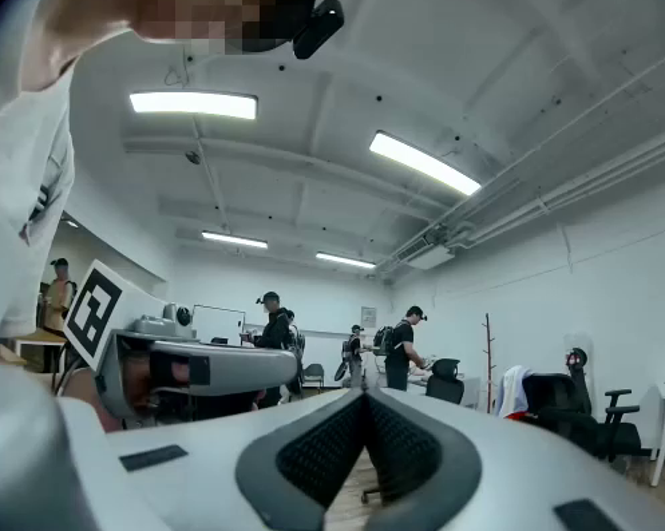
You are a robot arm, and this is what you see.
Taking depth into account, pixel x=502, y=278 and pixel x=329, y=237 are 3.214 metres apart.
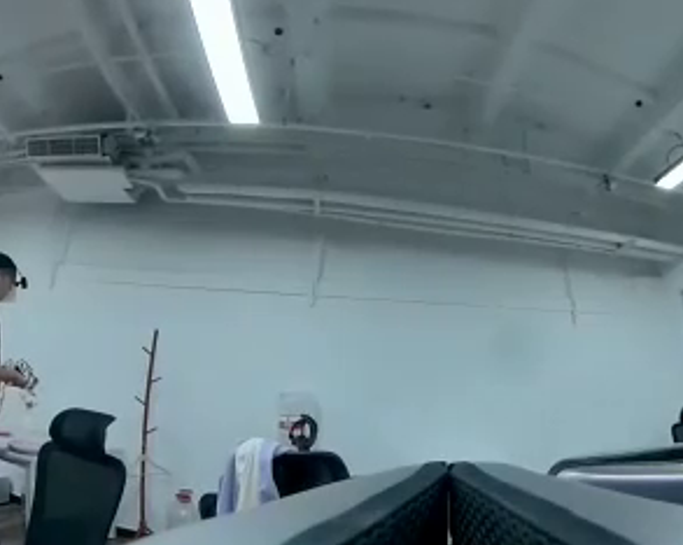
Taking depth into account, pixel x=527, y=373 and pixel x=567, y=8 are 2.906 metres apart.
